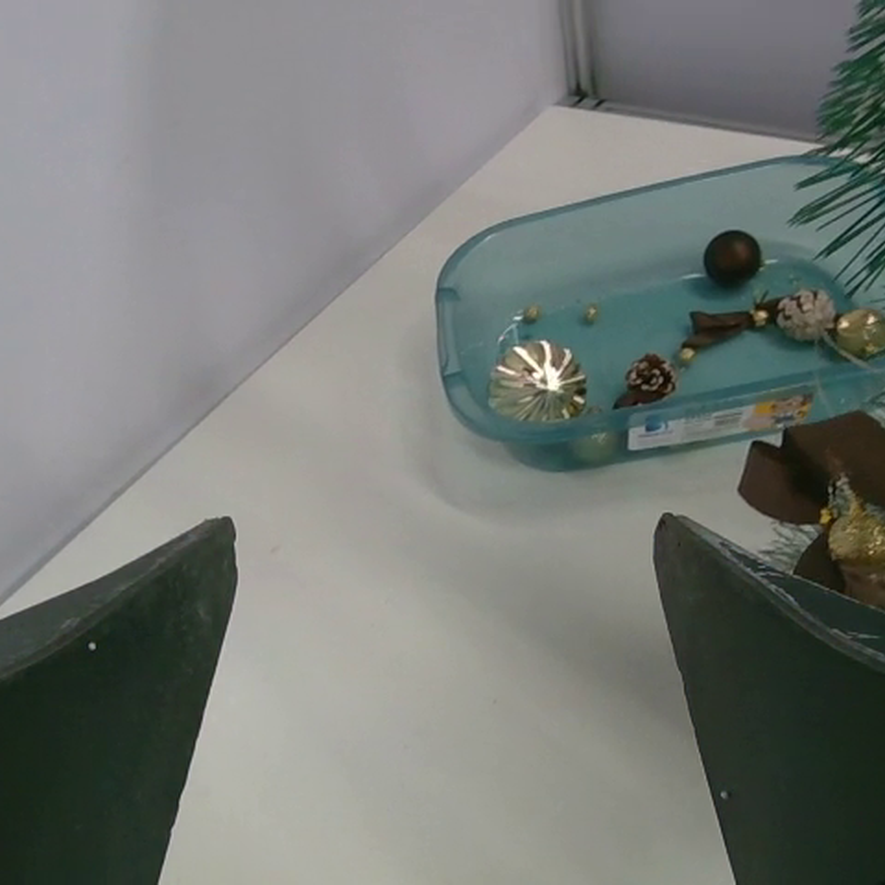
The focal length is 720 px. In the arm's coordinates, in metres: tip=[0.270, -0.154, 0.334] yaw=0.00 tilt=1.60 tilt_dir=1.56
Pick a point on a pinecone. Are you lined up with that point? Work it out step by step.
Pinecone: at (649, 377)
Going straight down, the gripper lands at: (599, 863)
Error right in the image ~ 0.086 m
Error up in the image ~ 0.321 m
Image right, in the arm's axes = (cos(yaw), sin(yaw)) = (cos(0.00), sin(0.00)) = (1.000, 0.000)
Image up, in the arm's axes = (-sin(yaw), cos(yaw)) = (0.000, 1.000)
Move = error right * image right + error up * image up = 0.086 * (1.000, 0.000) + 0.321 * (0.000, 1.000) = (0.086, 0.321) m
Goal = tip + move = (0.270, -0.154) + (0.086, 0.321) = (0.356, 0.167) m
Length of the move = sqrt(0.086**2 + 0.321**2) = 0.332 m
Lined up (within 0.02 m)? 0.332 >= 0.02, so no
